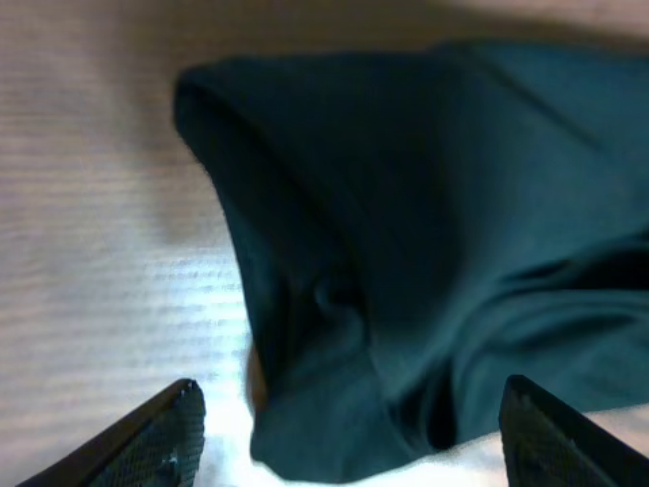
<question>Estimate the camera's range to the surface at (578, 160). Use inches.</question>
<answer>5.6</answer>
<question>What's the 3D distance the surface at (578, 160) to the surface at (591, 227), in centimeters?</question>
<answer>2.7</answer>
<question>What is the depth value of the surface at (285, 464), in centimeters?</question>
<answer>15.9</answer>
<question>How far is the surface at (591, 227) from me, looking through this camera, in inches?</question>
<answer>6.0</answer>
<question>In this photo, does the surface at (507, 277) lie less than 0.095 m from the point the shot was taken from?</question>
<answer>No.</answer>
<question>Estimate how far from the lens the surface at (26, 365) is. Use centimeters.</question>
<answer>16.4</answer>
